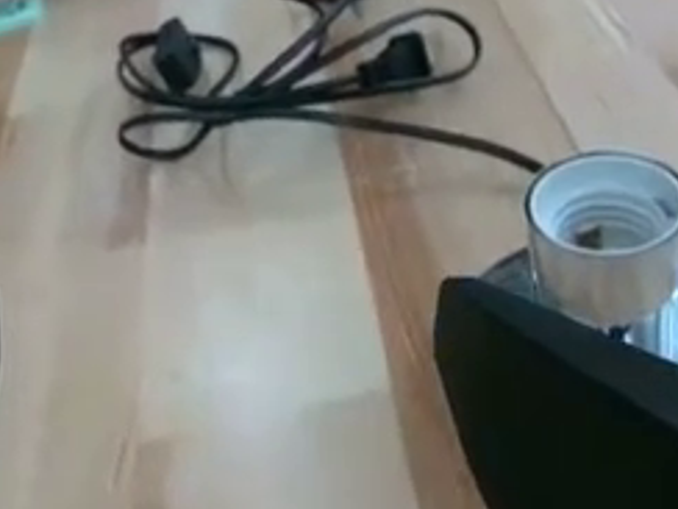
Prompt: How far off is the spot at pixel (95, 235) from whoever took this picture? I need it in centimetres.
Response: 41 centimetres

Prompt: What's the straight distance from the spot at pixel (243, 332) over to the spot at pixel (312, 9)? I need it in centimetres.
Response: 23 centimetres

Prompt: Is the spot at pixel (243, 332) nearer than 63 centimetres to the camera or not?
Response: yes

